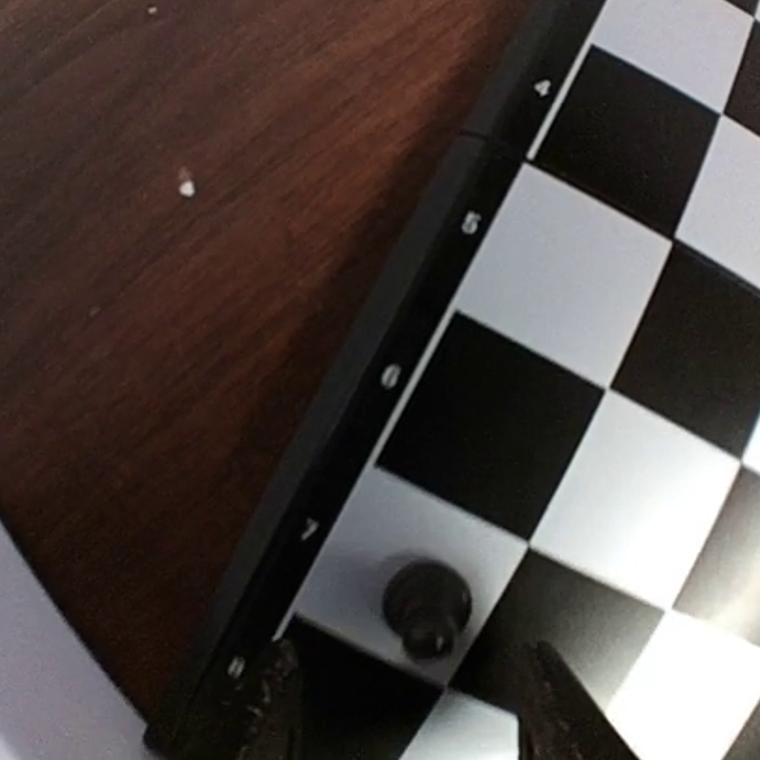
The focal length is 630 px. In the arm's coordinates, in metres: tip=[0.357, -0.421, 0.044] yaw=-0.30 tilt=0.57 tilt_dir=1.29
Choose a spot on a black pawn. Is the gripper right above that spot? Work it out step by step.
Black pawn: at (427, 598)
Spot straight below the gripper: (411, 647)
Error right in the image ≈ 0.003 m
Error up in the image ≈ 0.011 m
Image right, in the arm's axes = (cos(yaw), sin(yaw)) = (cos(-0.30), sin(-0.30)) = (0.955, -0.296)
Image up, in the arm's axes = (-sin(yaw), cos(yaw)) = (0.296, 0.955)
Move = error right · image right + error up · image up = 0.003 · (0.955, -0.296) + 0.011 · (0.296, 0.955) = (0.006, 0.010) m
Target = tip + move = (0.357, -0.421) + (0.006, 0.010) = (0.363, -0.411) m
Length of the move = √(0.006² + 0.010²) = 0.012 m
Lined up (within 0.02 m)? 0.012 < 0.02, so yes
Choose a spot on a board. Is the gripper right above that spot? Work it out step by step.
Board: at (659, 375)
Spot straight below the gripper: (411, 647)
Error right in the image ≈ 0.045 m
Error up in the image ≈ 0.050 m
Image right, in the arm's axes = (cos(yaw), sin(yaw)) = (cos(-0.30), sin(-0.30)) = (0.955, -0.296)
Image up, in the arm's axes = (-sin(yaw), cos(yaw)) = (0.296, 0.955)
Move = error right · image right + error up · image up = 0.045 · (0.955, -0.296) + 0.050 · (0.296, 0.955) = (0.058, 0.034) m
Target = tip + move = (0.357, -0.421) + (0.058, 0.034) = (0.415, -0.387) m
Length of the move = √(0.058² + 0.034²) = 0.067 m
Lined up (within 0.02 m)? 0.067 ≥ 0.02, so no
